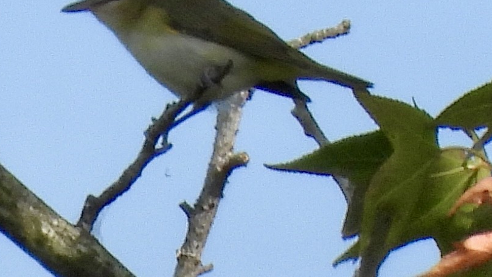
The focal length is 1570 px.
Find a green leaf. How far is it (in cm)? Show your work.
Location: (348, 167)
Edge pixels: (270, 168), (391, 152)
Span in the image = sqrt((391 - 270)**2 + (168 - 152)**2) = 122 px
Actual span ~ 4.4 cm
Depth = focal length * actual span / span in the image = 1570 * 4.4 / 122 = 56.6 cm
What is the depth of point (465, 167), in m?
0.559
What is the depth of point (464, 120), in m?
0.540
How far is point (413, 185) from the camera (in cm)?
55.3
